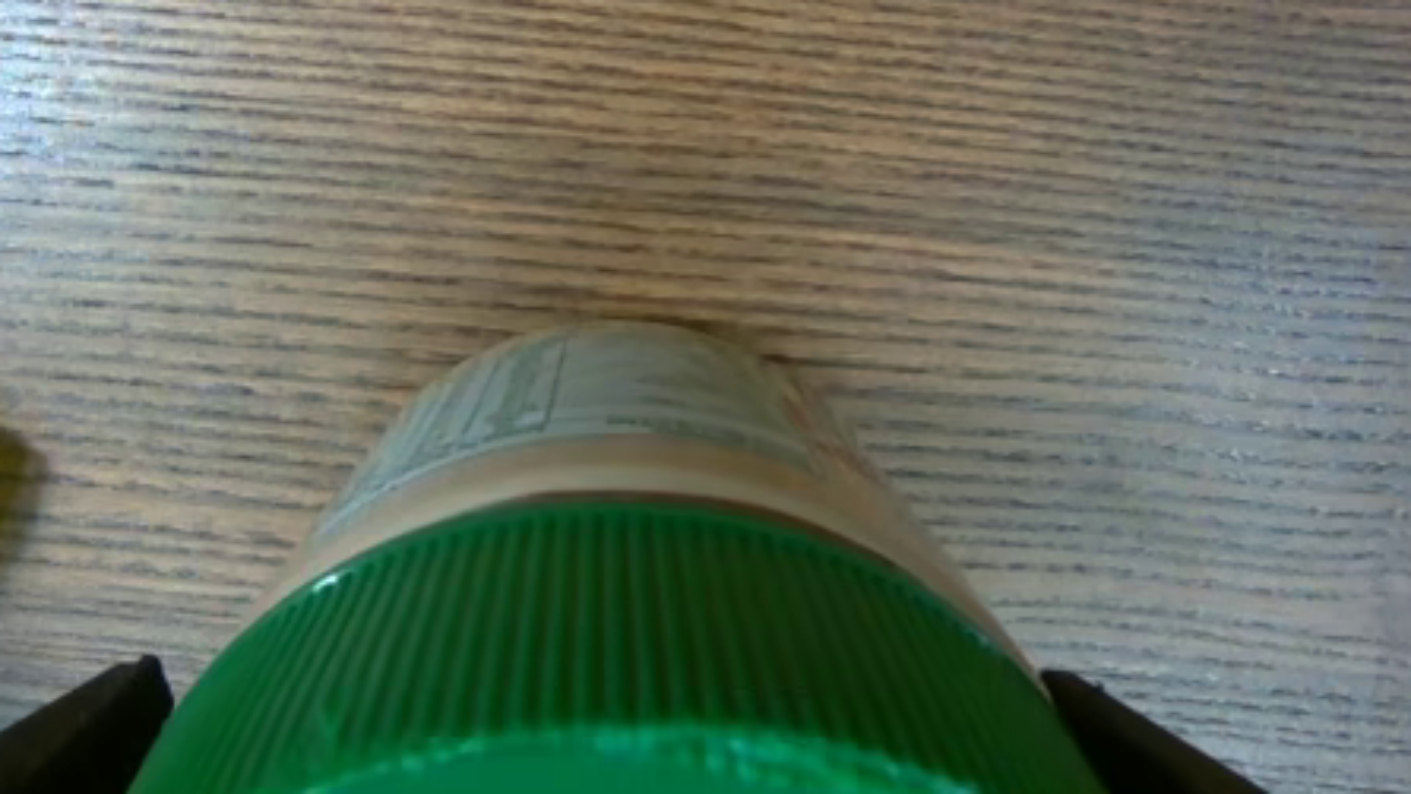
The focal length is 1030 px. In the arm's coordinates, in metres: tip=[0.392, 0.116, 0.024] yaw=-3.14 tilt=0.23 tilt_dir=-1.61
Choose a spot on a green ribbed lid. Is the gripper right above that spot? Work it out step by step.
Green ribbed lid: at (599, 707)
Where the gripper would land: (592, 564)
Error right in the picture: about 0.000 m
Error up in the picture: about 0.028 m, ignoring height (the point only appears below the landing spot because of the viewpoint)
Picture right, in the arm's axes = (cos(yaw), sin(yaw)) = (cos(-3.14), sin(-3.14)) = (-1.000, -0.002)
Picture up, in the arm's axes = (-sin(yaw), cos(yaw)) = (0.002, -1.000)
Move = error right * picture right + error up * picture up = 0.000 * (-1.000, -0.002) + 0.028 * (0.002, -1.000) = (0.000, -0.028) m
New position = tip + move = (0.392, 0.116) + (0.000, -0.028) = (0.392, 0.088) m
Length of the move = sqrt(0.000^2 + (-0.028)^2) = 0.028 m
Lined up (within 0.02 m)? 0.028 >= 0.02, so no
